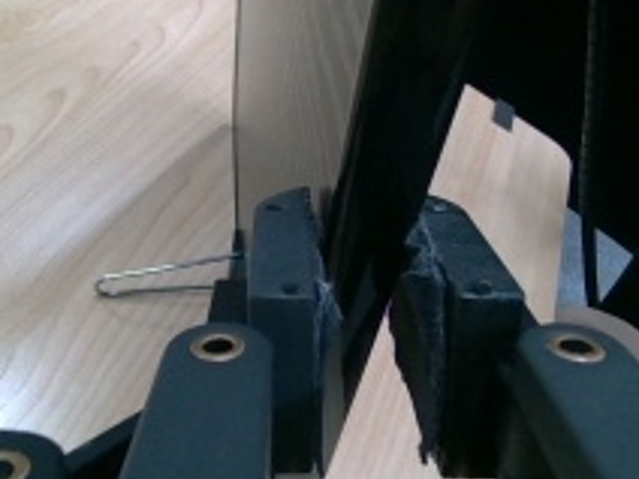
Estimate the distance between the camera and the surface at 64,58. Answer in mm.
409 mm
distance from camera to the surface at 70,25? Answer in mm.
433 mm
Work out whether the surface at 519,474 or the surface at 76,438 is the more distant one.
the surface at 76,438
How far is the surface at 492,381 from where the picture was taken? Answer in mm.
82 mm
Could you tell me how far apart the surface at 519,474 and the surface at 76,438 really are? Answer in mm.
233 mm
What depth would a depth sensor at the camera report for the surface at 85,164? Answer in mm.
362 mm
